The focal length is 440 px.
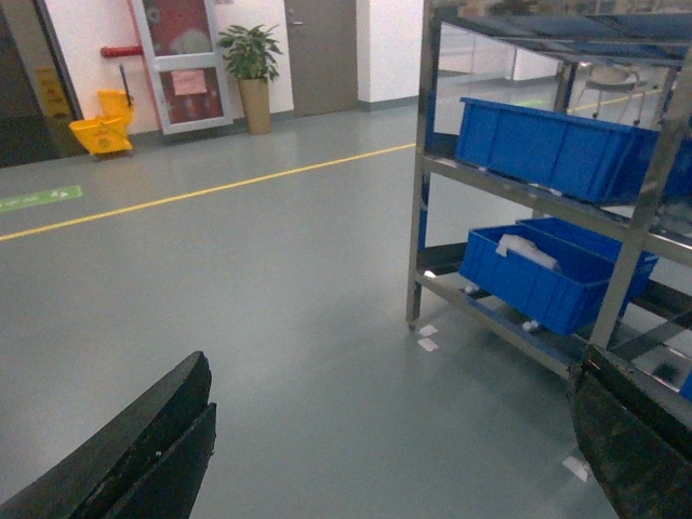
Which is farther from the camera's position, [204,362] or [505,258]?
[505,258]

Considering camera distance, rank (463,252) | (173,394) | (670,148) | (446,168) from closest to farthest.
(173,394) → (670,148) → (446,168) → (463,252)

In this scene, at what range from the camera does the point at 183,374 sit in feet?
0.29

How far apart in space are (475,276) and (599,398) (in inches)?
55.45

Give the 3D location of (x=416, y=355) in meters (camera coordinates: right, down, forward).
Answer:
(0.219, 0.311, 1.554)

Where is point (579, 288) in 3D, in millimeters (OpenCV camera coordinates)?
(597, 55, 1163)

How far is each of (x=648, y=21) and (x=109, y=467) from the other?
3.501 ft

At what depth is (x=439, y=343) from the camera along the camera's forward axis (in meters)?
1.60

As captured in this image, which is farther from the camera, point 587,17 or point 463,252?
point 463,252

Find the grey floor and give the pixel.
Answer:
[271, 281]

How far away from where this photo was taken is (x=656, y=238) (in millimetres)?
850

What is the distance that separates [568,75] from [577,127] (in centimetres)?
68.3

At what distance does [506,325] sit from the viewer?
1268 mm

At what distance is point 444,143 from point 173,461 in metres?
1.38

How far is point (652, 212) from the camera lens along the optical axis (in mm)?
841

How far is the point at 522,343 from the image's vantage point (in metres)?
1.21

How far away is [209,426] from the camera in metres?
0.10

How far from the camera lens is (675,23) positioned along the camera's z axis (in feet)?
2.62
